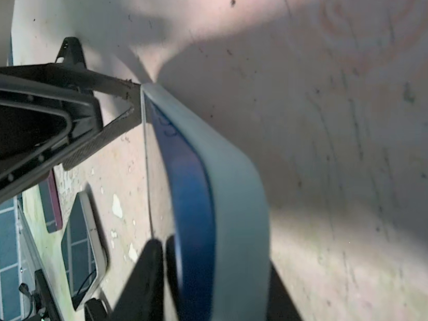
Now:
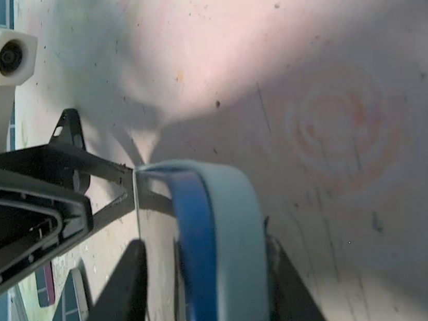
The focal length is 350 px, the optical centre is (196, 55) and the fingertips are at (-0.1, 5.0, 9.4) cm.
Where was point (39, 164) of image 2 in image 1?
[44, 80]
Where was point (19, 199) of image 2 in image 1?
[26, 101]
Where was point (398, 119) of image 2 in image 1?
out of view
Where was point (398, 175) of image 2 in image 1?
out of view
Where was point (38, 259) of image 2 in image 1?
[48, 159]
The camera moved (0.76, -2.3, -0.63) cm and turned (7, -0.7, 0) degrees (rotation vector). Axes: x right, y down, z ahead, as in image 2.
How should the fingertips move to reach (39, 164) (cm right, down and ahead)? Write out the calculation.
Same point in image 1: (44, 80)
Lens distortion: small, but non-square pixels can throw off triangulation
Depth by eye: about 20.8 cm
Right of the camera: about -9.4 cm
Down from the camera: about 6.0 cm
From the fingertips = (right, down, depth) - fingertips = (-9.4, 6.0, 20.8) - (-0.1, 5.0, 9.4) = (-9.3, 1.0, 11.4) cm
Would closing now pinch that exact spot? no
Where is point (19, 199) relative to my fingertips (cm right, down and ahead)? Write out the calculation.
Same point in image 1: (26, 101)
Lens distortion: small, but non-square pixels can throw off triangulation
Depth by eye: about 14.6 cm
Right of the camera: about -7.4 cm
Down from the camera: about 5.6 cm
From the fingertips = (right, down, depth) - fingertips = (-7.4, 5.6, 14.6) - (-0.1, 5.0, 9.4) = (-7.3, 0.6, 5.2) cm
Would closing now pinch that exact spot? no
